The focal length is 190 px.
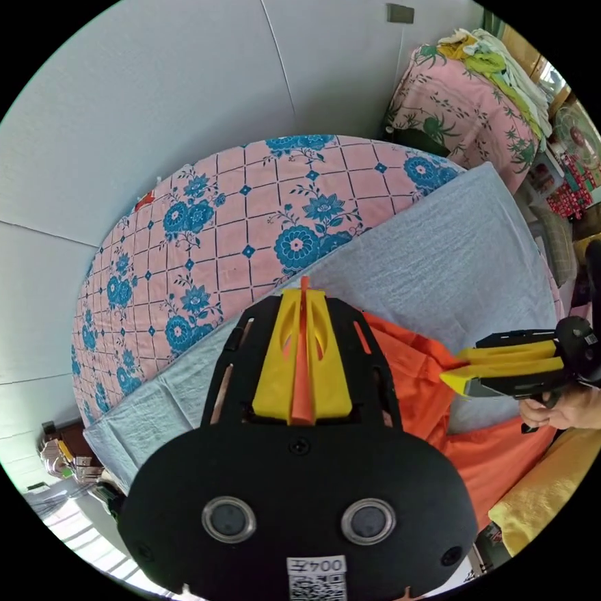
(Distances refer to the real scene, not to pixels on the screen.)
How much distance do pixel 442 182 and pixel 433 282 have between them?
5.59 inches

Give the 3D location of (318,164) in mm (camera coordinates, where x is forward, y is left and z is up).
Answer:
(210, -24, 174)

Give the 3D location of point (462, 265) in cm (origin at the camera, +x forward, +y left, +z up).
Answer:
(17.7, -19.1, 3.9)

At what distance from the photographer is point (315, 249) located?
0.687 feet

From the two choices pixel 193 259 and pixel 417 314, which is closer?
pixel 417 314

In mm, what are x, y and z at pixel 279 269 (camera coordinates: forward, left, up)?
(215, 24, 35)

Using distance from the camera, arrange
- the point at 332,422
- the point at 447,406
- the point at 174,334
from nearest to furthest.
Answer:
the point at 332,422 → the point at 447,406 → the point at 174,334

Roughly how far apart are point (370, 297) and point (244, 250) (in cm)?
15.5

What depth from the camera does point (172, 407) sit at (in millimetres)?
230

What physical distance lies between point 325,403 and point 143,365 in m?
0.333

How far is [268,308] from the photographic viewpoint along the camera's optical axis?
0.102 meters

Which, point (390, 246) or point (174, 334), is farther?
point (174, 334)

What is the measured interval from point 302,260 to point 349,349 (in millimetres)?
146

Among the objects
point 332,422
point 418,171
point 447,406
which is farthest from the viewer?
point 418,171

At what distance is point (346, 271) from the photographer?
7.80 inches

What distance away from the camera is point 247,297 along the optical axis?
0.721 feet

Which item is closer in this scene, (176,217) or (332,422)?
(332,422)

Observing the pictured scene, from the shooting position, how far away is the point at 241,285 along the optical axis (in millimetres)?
222

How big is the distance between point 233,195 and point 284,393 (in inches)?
9.88

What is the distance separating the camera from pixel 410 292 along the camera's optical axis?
18.8 cm

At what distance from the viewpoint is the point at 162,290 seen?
241 millimetres

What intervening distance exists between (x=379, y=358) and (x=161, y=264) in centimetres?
30.5

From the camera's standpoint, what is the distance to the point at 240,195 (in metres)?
0.225
